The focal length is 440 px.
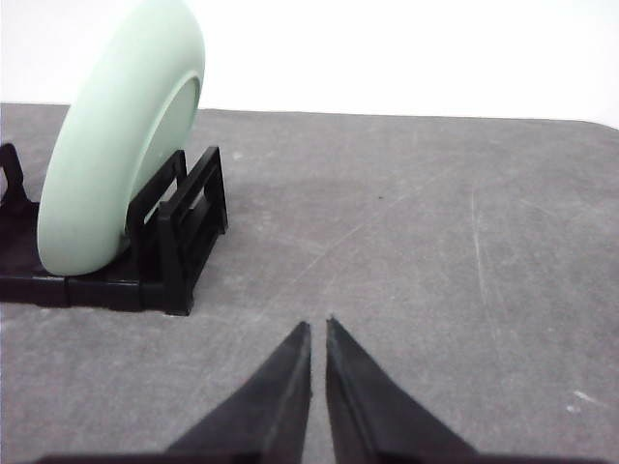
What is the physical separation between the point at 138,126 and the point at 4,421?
17.1 cm

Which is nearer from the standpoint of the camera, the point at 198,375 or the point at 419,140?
the point at 198,375

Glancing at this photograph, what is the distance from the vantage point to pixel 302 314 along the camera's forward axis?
303 mm

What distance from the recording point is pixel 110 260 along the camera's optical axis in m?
0.285

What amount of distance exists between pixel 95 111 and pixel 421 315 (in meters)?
0.232

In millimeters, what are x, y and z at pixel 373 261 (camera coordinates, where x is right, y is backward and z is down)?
(46, -357, 25)

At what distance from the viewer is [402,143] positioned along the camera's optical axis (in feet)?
1.928

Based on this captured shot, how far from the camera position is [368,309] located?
0.308 m

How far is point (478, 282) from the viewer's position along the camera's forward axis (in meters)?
0.337

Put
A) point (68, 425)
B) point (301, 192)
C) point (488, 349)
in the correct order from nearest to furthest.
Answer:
point (68, 425)
point (488, 349)
point (301, 192)

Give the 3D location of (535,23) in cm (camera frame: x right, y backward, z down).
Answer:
(30.8, -62.3, -29.4)

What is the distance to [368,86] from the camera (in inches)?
26.64

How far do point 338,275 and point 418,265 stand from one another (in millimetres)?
66

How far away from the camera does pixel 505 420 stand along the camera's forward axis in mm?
236

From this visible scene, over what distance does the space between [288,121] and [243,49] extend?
0.413 ft

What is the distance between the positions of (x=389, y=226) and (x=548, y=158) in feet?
0.928

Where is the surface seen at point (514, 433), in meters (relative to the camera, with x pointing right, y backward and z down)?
(0.102, -0.229, 0.106)

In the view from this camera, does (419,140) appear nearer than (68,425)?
No

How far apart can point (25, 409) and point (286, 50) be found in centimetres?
56.9

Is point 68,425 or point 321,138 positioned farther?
point 321,138

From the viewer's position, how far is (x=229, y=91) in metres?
0.689

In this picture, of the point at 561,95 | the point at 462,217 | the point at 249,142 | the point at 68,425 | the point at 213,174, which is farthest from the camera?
the point at 561,95

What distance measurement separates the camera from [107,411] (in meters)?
0.237
